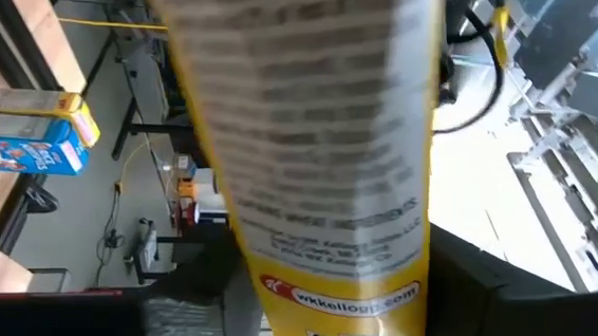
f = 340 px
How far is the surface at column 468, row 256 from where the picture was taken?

Its depth is about 2.8 inches.

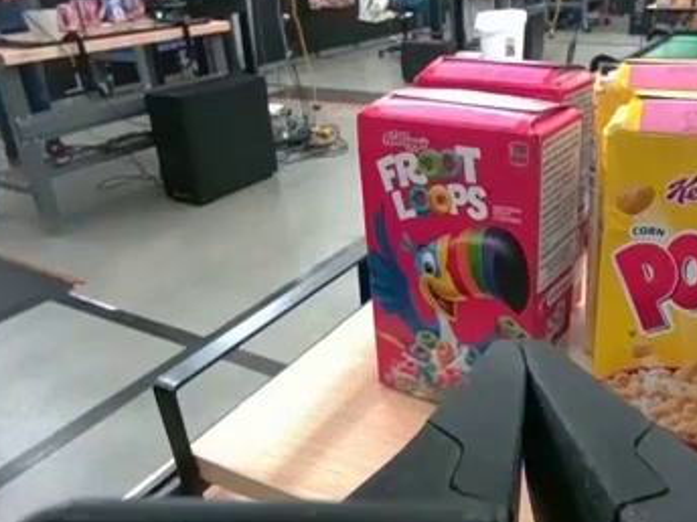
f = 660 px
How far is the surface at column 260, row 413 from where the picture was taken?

Its depth is about 11.2 inches.

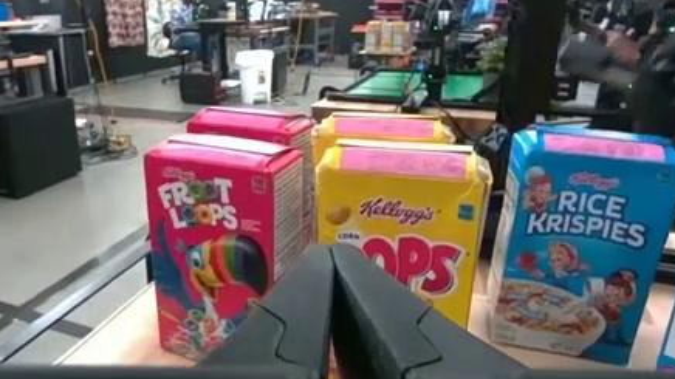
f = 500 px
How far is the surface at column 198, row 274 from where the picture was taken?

Its depth is about 10.3 inches.

